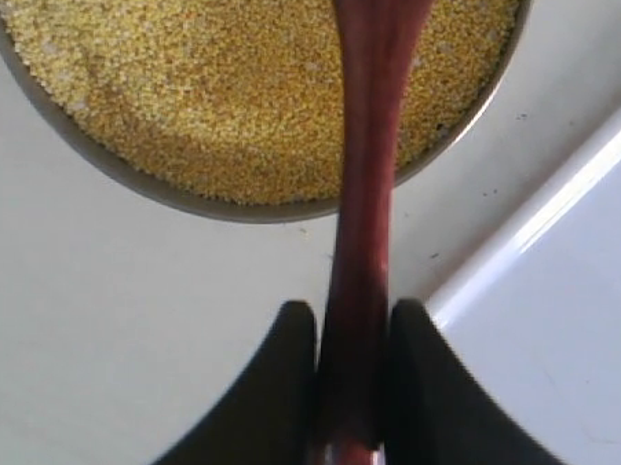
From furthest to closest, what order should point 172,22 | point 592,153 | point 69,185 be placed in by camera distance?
point 69,185 > point 592,153 > point 172,22

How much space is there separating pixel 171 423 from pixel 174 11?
0.186 meters

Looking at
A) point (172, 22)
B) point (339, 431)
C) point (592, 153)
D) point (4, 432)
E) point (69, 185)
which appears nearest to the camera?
point (339, 431)

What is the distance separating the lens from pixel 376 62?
0.103 metres

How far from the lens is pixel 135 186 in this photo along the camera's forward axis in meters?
0.198

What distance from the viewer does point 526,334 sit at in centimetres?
28.6

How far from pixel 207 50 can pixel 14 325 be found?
16.2cm

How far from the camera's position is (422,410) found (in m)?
0.086

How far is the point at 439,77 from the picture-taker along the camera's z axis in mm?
190

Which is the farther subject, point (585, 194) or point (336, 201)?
point (585, 194)

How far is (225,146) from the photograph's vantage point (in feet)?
0.663

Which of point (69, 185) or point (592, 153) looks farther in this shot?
point (69, 185)

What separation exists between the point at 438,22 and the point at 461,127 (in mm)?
30

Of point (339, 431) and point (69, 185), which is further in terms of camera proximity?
point (69, 185)

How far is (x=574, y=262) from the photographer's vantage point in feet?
0.901

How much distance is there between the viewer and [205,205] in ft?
0.672

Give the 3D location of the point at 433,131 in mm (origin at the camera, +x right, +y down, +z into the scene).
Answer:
(36, -30, 196)

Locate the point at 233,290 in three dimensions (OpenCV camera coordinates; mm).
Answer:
(-32, 24, 287)

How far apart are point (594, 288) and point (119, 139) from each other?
195 mm

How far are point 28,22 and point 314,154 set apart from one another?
0.286 feet

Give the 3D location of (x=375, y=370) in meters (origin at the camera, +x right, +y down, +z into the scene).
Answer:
(0.010, 0.021, 0.106)

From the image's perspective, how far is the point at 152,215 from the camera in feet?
0.909
